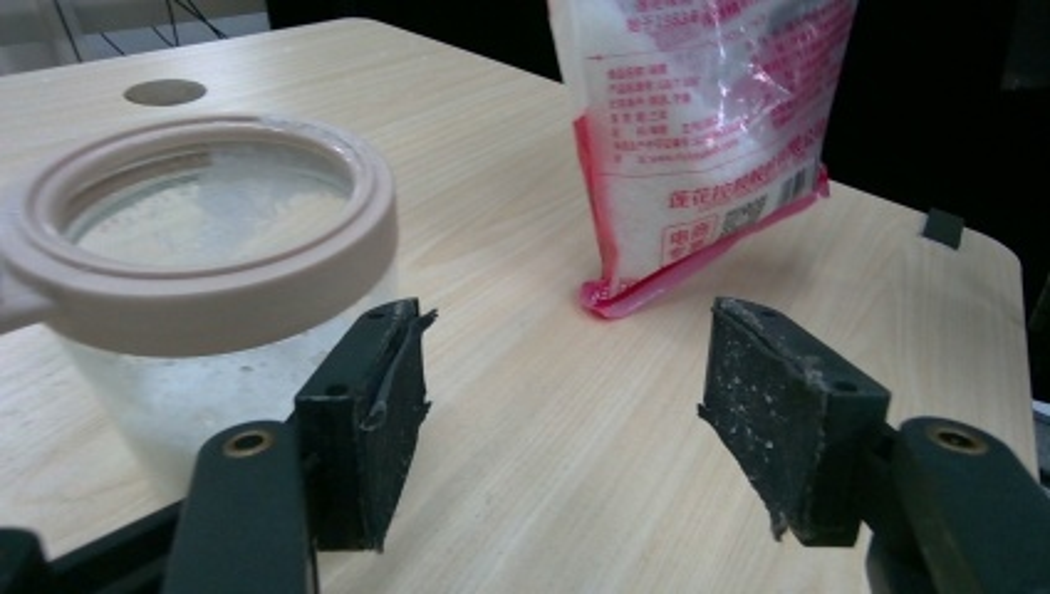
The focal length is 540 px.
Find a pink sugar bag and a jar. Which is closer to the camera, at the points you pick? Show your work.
Pink sugar bag: pixel (702, 77), depth ≈ 20.6 cm
Jar: pixel (152, 216), depth ≈ 13.2 cm
Comparison: 13.2 < 20.6
Answer: jar
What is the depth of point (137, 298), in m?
0.093
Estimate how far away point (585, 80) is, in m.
0.205
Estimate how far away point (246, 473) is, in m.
0.061
